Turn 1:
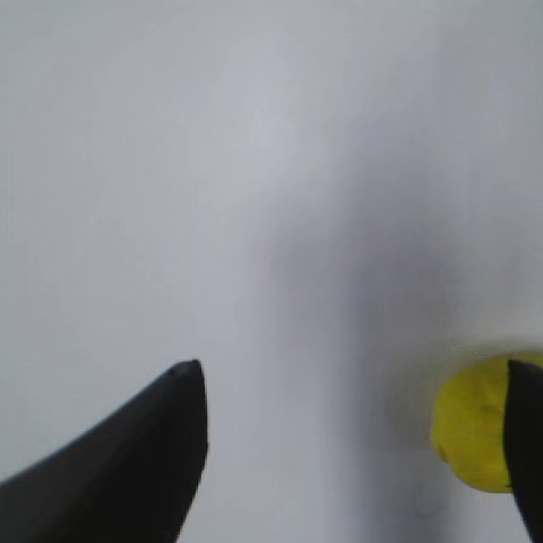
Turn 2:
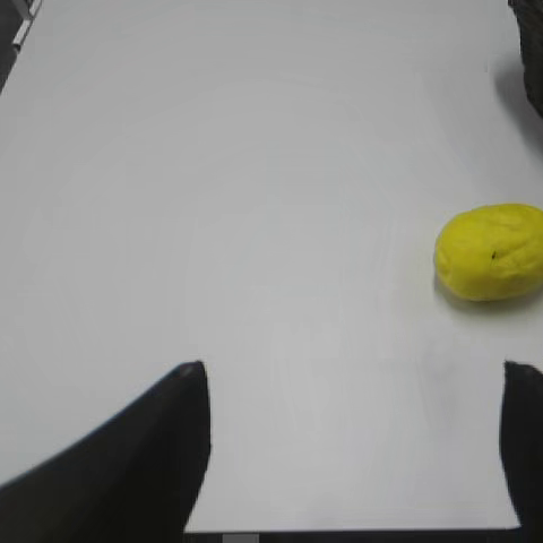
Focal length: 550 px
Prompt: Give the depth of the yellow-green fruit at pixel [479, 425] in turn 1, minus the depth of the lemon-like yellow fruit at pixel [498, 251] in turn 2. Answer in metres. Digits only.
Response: -0.074

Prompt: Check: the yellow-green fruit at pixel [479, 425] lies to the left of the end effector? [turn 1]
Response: Nope.

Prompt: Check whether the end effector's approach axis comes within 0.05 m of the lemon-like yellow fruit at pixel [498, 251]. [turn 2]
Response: Nope.

